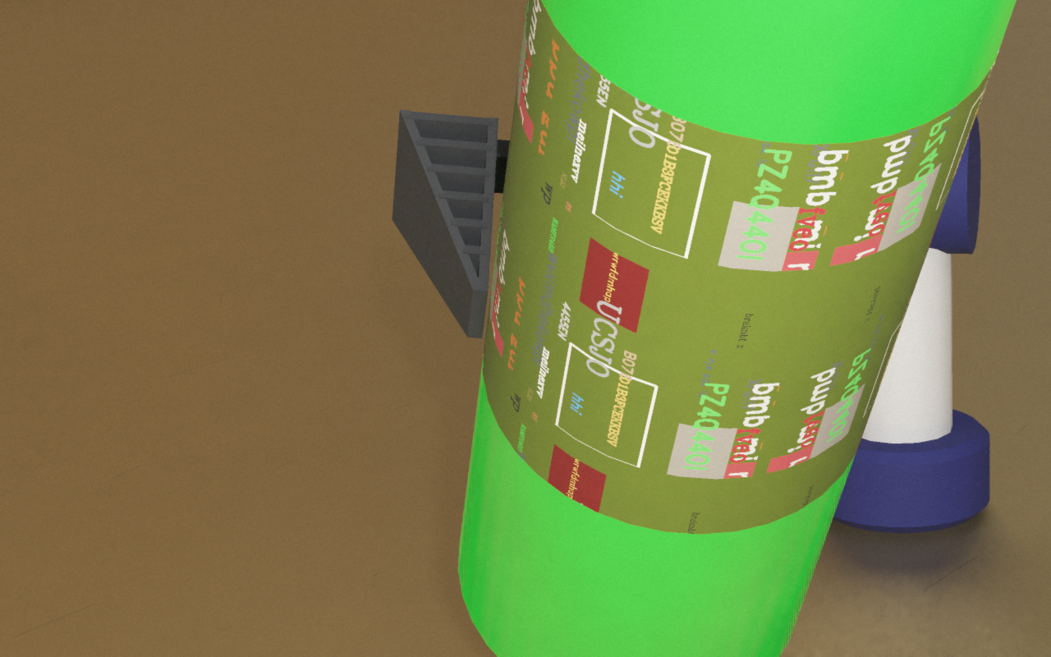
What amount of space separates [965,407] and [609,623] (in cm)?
57.3

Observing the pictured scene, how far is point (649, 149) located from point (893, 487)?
506 mm

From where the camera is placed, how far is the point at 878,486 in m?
0.846

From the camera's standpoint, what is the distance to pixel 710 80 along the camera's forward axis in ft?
1.140

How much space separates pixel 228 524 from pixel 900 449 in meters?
0.293

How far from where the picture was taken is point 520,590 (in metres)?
0.480

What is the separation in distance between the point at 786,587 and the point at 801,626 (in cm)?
29.9

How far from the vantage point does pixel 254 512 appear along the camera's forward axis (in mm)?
920

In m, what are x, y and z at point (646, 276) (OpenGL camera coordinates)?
(0.023, 0.010, -0.386)

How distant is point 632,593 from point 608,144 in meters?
0.128

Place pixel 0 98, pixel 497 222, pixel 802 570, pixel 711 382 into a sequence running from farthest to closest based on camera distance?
pixel 0 98
pixel 497 222
pixel 802 570
pixel 711 382

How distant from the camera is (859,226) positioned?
14.76 inches

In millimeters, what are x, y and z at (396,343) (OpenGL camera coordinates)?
(-74, -9, -1178)

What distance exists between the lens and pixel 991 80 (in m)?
1.958

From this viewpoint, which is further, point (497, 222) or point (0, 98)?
point (0, 98)

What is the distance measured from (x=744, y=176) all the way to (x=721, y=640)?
6.02 inches

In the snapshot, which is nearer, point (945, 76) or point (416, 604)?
point (945, 76)

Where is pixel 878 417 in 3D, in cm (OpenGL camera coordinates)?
(14.6, -3.7, -85.5)

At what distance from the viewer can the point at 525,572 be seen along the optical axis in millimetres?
474

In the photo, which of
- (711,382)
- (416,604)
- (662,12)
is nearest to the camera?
(662,12)

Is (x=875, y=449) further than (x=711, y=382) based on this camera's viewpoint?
Yes

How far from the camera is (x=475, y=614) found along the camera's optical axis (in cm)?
50.9

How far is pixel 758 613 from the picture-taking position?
47.6 centimetres
